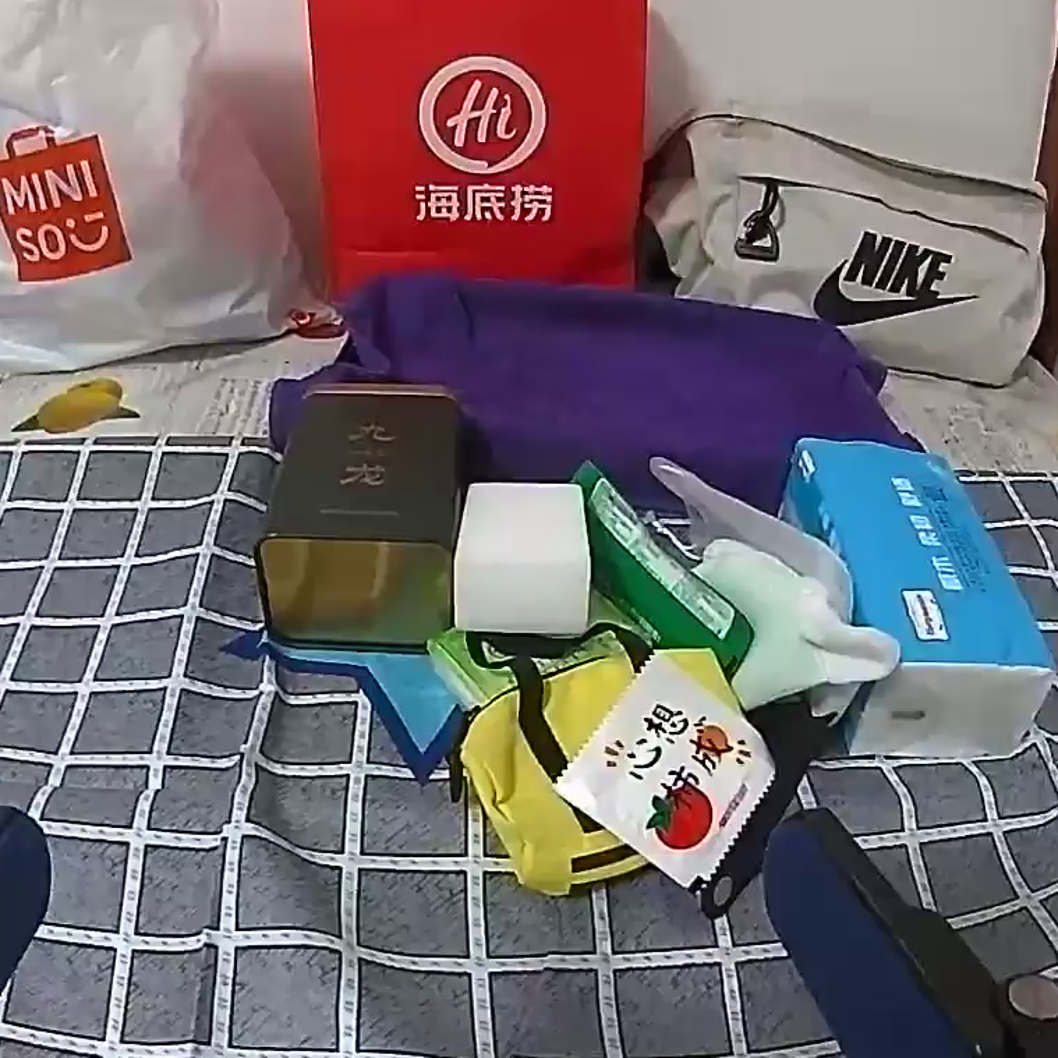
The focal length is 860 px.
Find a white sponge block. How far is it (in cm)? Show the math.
Pixel: (520, 548)
Endpoints: (454, 556), (589, 561)
Size in pixels = sqrt((589 - 454)**2 + (561 - 556)**2) = 135 px
True size ~ 4.9 cm
Depth = focal length * true size / size in pixels = 860 * 4.9 / 135 = 31.2 cm
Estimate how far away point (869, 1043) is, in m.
0.070
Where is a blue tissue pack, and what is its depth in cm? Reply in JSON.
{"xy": [930, 579], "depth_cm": 30.5}
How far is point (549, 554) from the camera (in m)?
0.311
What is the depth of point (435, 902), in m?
0.274
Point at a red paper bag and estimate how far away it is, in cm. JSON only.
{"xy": [481, 88], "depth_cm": 50.6}
